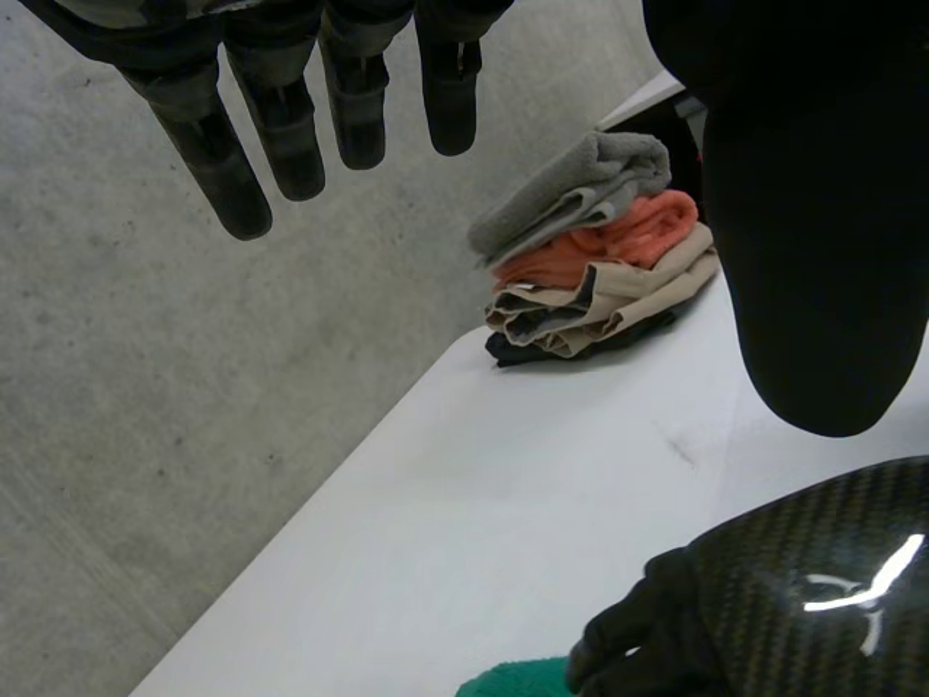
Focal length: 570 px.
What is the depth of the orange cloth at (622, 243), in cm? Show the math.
Actual size ≈ 20.0 cm
Edges: (537, 284), (696, 208)
Size in pixels = sqrt((696 - 537)^2 + (284 - 208)^2) = 176 px
Depth = focal length * actual size / size in pixels = 570 * 20.0 / 176 = 64.8 cm
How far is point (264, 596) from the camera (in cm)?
59.3
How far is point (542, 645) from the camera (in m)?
0.353
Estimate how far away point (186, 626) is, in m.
0.620
